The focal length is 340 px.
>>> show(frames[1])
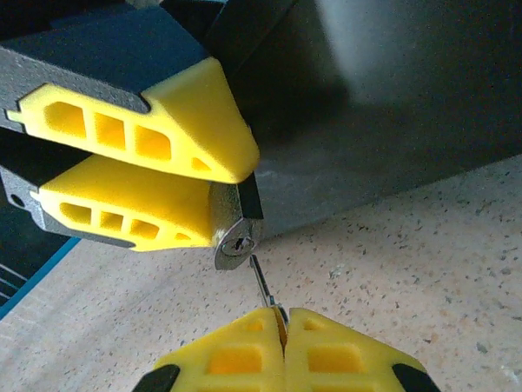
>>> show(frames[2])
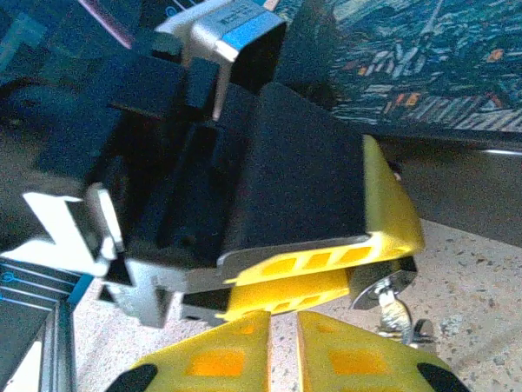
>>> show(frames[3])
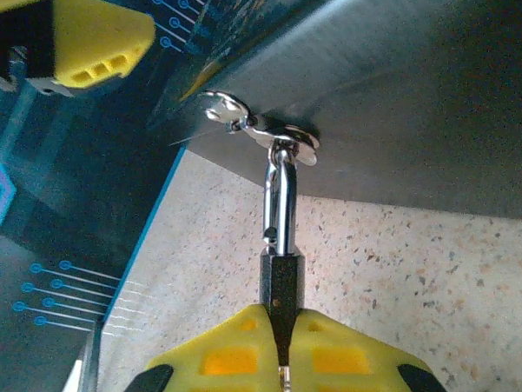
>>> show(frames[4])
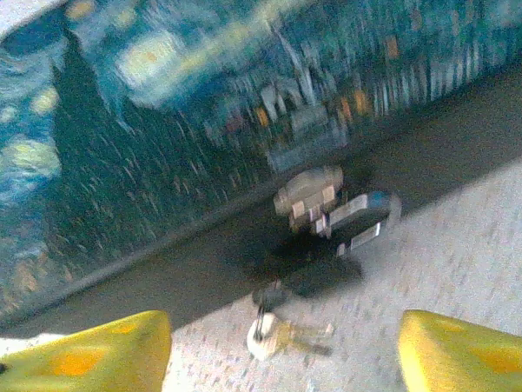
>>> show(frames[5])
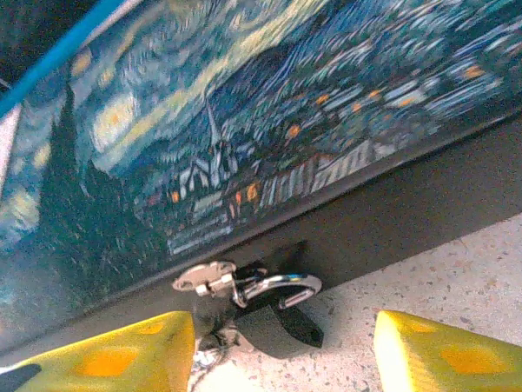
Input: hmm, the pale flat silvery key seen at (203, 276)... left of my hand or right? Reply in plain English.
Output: Left, judging by the image.
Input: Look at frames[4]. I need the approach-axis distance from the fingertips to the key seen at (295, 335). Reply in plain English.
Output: 49 mm more.
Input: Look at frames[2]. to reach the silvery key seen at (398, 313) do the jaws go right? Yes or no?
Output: yes
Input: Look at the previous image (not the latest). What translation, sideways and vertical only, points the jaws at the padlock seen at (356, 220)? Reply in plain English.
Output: 27 mm right and 10 mm up should do it.
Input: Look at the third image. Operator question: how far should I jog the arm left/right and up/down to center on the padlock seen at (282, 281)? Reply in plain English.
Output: The move is 0 mm left and 16 mm up.
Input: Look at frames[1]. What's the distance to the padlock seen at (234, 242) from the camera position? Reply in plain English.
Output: 112 mm, roughly.
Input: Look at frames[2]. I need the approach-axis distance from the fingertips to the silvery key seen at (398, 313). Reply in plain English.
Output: Around 18 mm to go.
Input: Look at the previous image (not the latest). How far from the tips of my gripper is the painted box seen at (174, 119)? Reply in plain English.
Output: roughly 83 mm
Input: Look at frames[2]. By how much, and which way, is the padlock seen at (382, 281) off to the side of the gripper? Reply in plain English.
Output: Roughly 32 mm right for the padlock seen at (382, 281).
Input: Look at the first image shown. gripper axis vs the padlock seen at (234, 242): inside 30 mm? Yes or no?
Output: yes
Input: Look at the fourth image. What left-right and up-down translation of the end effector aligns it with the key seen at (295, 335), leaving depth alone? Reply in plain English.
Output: Jog 6 mm right and 57 mm down.
